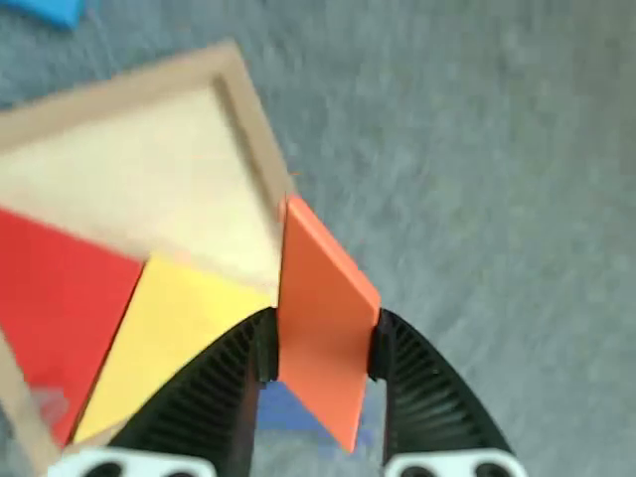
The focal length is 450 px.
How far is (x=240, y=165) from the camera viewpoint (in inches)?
7.16

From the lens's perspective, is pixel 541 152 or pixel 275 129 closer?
pixel 275 129

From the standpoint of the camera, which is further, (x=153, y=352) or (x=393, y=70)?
(x=393, y=70)

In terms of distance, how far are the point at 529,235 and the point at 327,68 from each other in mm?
130

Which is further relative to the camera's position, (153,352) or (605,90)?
(605,90)

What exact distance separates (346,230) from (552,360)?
0.133m

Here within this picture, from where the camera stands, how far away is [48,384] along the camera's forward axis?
15.5cm

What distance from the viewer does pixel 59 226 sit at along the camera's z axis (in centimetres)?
16.2

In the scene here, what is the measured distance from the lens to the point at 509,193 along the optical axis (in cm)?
22.5

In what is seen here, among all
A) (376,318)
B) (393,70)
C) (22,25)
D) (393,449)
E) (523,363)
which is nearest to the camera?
(393,449)

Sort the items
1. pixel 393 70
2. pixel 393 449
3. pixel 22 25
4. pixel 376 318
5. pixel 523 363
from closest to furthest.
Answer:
1. pixel 393 449
2. pixel 376 318
3. pixel 22 25
4. pixel 393 70
5. pixel 523 363

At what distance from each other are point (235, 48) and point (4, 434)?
16.7cm

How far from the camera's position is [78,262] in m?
0.158

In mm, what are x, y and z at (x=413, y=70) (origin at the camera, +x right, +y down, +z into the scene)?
(39, -78, 207)

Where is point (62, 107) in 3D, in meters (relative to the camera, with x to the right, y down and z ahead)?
(-0.094, -0.046, 0.158)

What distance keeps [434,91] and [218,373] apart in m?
0.168

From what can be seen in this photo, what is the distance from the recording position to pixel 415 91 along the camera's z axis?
208mm

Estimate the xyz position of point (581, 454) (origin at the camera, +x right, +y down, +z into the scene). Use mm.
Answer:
(137, 117, 243)

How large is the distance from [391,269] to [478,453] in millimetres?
130

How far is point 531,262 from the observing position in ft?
0.755

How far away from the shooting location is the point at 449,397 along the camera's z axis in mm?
91

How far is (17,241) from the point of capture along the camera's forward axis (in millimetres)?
153

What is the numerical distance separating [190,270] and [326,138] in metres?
0.080
